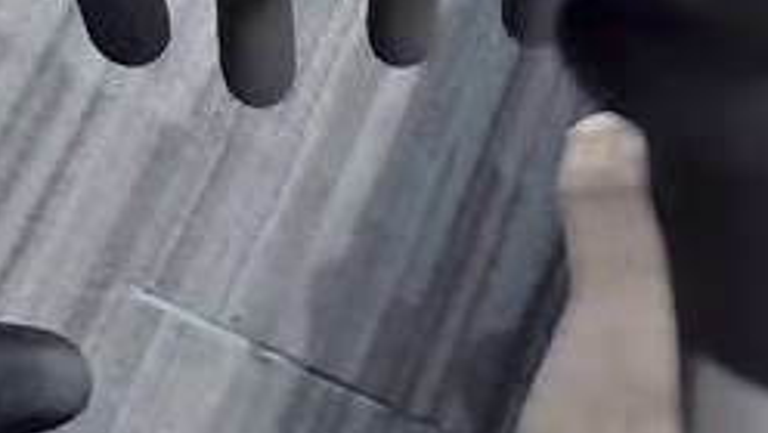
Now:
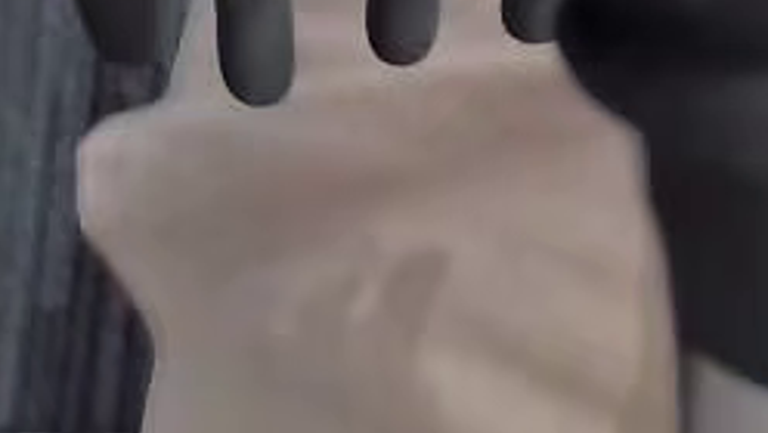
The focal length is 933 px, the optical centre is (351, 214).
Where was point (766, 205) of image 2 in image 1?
on the gripper
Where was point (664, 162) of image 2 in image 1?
on the gripper
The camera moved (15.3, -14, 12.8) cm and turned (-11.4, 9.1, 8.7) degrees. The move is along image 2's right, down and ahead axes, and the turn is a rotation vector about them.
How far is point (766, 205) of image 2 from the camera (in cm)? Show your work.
In image 1: it moves with the camera, so can't triangulate
Depth: about 5.9 cm
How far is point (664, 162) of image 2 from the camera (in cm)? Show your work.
In image 1: it moves with the camera, so can't triangulate
Depth: about 6.3 cm
